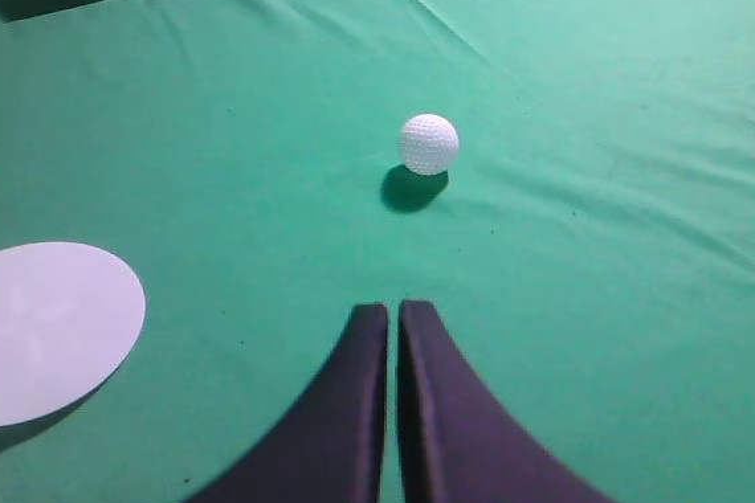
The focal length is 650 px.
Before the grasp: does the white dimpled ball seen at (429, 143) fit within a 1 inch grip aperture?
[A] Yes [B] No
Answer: B
